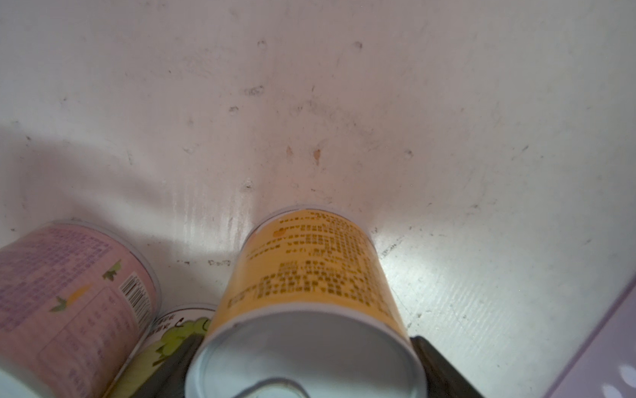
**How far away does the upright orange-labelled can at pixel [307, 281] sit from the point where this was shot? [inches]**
about 2.9 in

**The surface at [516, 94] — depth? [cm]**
about 10.7 cm

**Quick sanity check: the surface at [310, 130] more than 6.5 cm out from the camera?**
yep

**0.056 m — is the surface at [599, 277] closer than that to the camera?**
nope

